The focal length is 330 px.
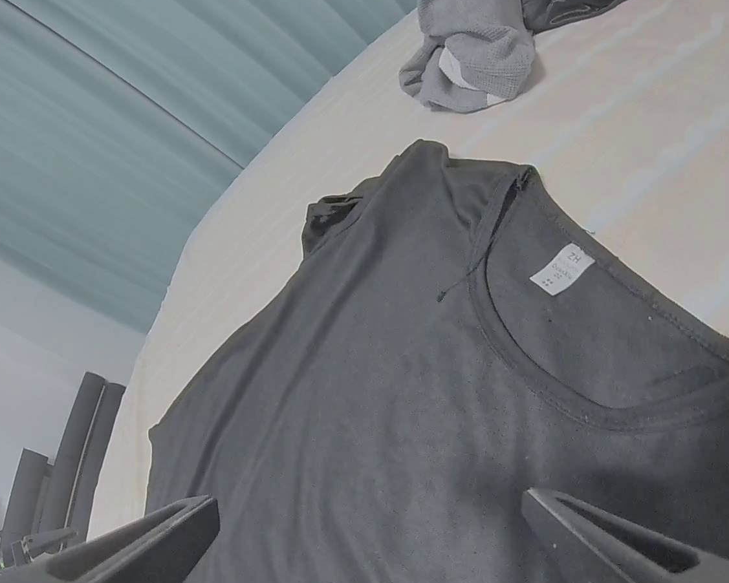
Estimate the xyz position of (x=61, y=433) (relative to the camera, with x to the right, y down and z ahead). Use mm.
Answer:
(-1901, 825, 1513)

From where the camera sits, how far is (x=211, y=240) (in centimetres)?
94.5

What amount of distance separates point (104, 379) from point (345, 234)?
2.393 metres

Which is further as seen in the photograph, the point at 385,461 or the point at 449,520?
the point at 385,461

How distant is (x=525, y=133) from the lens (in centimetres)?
24.9

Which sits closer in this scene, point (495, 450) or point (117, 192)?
point (495, 450)

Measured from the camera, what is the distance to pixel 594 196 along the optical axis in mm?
179

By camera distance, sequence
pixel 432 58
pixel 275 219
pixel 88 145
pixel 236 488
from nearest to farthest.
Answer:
pixel 236 488 < pixel 432 58 < pixel 275 219 < pixel 88 145

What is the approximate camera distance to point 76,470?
1411mm

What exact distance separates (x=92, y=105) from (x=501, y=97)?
5.978 ft

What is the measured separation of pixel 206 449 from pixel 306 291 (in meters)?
0.205

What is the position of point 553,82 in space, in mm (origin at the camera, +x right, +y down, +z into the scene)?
(170, -195, 259)

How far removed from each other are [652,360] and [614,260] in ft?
0.187

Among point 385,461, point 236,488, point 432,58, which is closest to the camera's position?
point 385,461

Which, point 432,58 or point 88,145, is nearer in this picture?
point 432,58

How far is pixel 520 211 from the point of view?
0.205 metres

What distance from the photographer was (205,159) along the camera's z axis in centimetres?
149.7

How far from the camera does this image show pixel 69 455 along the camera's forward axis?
1.431 m

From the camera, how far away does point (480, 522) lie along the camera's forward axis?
4.91 inches

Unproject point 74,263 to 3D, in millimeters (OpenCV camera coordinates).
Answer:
(-1893, -237, 1778)

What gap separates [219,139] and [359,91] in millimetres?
1046

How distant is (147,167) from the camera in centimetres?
147.9
